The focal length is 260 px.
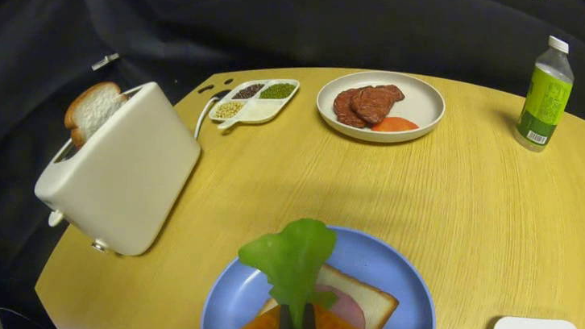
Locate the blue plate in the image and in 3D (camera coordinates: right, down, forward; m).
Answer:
(406, 291), at (0.100, 0.123, 0.189)

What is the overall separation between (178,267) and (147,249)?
0.235 ft

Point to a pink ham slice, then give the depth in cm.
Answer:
[346, 306], 18.1 cm

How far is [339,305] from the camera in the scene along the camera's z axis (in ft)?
0.60

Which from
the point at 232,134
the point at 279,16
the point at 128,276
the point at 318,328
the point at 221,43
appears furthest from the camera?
the point at 221,43

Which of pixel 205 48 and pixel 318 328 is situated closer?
pixel 318 328

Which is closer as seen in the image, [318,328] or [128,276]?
[318,328]

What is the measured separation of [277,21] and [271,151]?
0.42 meters

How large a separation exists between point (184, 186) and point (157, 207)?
8.3 centimetres

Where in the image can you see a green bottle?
(545, 98)

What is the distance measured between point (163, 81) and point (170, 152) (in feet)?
2.18

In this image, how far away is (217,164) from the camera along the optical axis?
16.18 inches

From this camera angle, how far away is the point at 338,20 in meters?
0.51

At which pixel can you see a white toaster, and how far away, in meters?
(124, 171), 0.266 meters

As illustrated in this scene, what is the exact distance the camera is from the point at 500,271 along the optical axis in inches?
7.32

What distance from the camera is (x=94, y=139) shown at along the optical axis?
0.23m

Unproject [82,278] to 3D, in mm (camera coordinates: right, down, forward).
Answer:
(-375, 204, 310)

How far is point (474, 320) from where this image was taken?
0.525ft

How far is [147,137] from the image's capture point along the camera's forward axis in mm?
299

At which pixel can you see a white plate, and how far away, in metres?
(422, 107), 0.397 metres

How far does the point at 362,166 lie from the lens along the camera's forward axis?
0.34 meters

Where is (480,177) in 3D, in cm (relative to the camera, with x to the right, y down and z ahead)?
(24.0, 0.9, 27.7)
